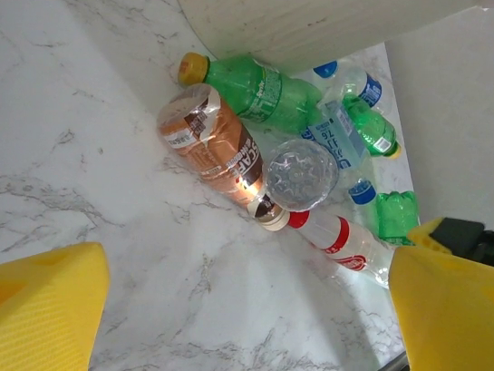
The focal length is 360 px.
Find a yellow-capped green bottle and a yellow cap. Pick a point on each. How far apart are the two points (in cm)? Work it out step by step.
Yellow-capped green bottle: pixel (277, 101), depth ≈ 35.4 cm
Yellow cap: pixel (193, 69), depth ≈ 32.1 cm
Offset across the image ≈ 8.3 cm
Depth offset = 35.4 − 32.1 = 3.3 cm
Distance = √(offset across the image² + depth offset²) = √(8.3² + 3.3²) = 8.9 cm
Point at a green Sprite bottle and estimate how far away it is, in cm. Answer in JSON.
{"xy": [376, 131], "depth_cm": 50.2}
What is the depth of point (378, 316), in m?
0.50
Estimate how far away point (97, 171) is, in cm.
26.8
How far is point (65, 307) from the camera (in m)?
0.08
